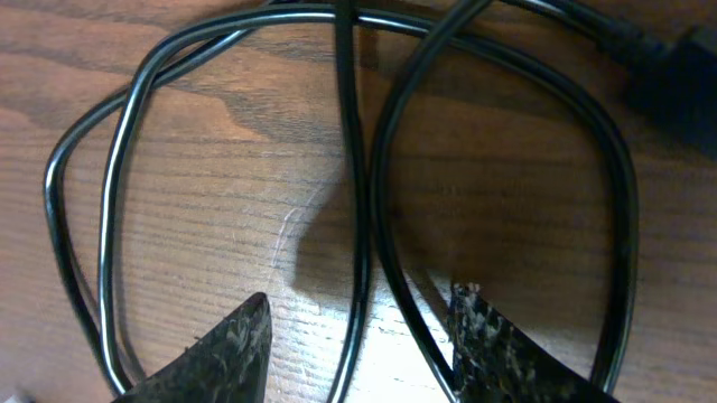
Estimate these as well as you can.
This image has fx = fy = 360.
(1) Find the depth of point x=95, y=17. In inches, please.
Solution: About 4 inches
(2) Depth to point x=659, y=246, please. In inches, please.
Solution: About 3 inches
(3) Not the pixel distance, the real one: how far is point x=174, y=251 from point x=24, y=86 in inches?
Solution: About 3 inches
(4) Farther one, point x=577, y=327 or point x=24, y=86?
Solution: Point x=24, y=86
(5) Depth reading at point x=305, y=213 in inches?
Solution: About 4 inches
